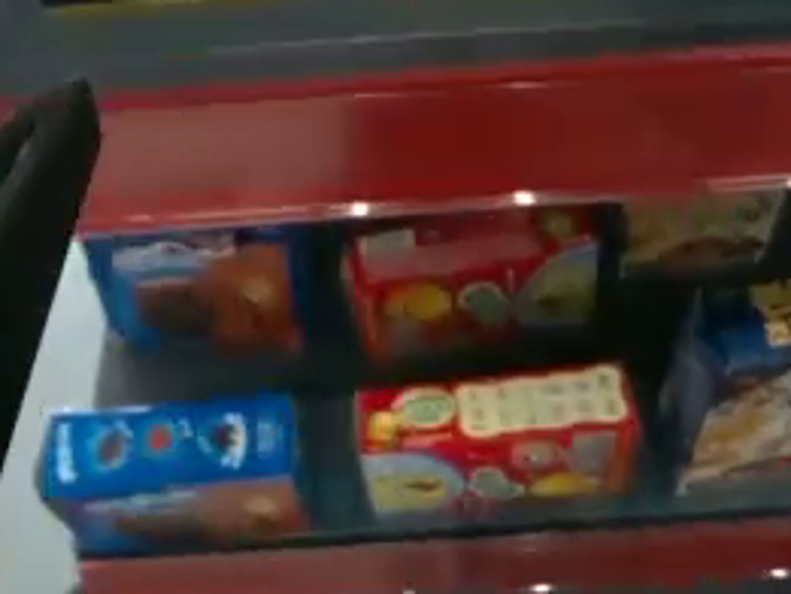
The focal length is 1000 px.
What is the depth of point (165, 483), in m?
0.448
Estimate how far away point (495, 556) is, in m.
0.506
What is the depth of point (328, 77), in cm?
19.3
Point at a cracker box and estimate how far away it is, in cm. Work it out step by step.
Pixel: (480, 443)
Endpoints: (362, 457), (636, 427)
Apparent span = sqrt((636 - 362)^2 + (457 - 427)^2) = 276 px
Physical span ≈ 13.2 cm
Depth = focal length * physical span / apparent span = 1000 * 13.2 / 276 = 47.8 cm
